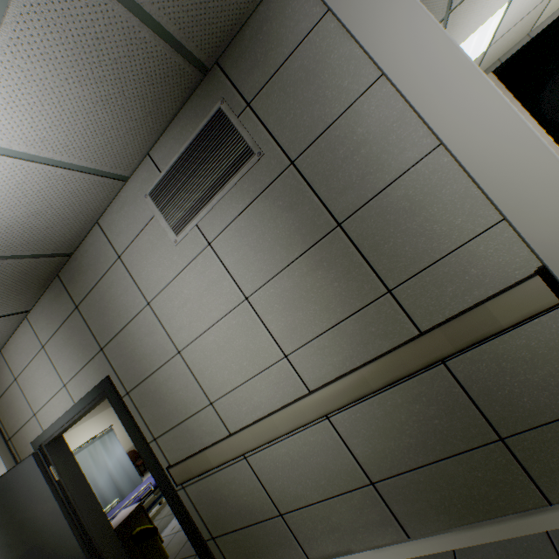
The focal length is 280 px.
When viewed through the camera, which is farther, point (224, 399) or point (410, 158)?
point (224, 399)

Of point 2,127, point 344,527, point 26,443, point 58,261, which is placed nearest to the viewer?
point 2,127

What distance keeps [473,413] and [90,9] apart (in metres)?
2.73

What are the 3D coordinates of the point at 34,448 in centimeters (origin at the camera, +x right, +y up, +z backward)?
(-294, -203, -336)

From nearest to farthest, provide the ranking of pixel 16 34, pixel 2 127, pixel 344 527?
pixel 16 34, pixel 2 127, pixel 344 527

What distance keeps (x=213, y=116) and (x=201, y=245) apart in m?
0.88

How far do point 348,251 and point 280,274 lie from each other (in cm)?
46

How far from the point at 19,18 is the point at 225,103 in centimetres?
100

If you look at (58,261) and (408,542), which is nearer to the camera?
(408,542)

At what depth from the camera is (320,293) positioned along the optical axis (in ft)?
5.84

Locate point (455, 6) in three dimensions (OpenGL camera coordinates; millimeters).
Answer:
(1829, 2836, -2904)

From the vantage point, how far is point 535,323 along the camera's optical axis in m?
1.38

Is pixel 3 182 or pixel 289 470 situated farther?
pixel 289 470

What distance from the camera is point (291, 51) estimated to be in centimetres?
165

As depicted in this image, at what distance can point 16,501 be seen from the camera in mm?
3250

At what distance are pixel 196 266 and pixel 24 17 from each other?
1441 millimetres

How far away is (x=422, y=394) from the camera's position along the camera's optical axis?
5.34 ft

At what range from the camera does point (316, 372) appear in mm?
1861

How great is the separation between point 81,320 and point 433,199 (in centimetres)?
313

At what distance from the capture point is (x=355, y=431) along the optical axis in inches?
71.4

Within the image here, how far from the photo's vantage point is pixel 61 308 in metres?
2.82

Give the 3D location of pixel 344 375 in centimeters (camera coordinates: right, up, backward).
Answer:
(40, -60, -174)

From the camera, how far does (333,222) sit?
169cm
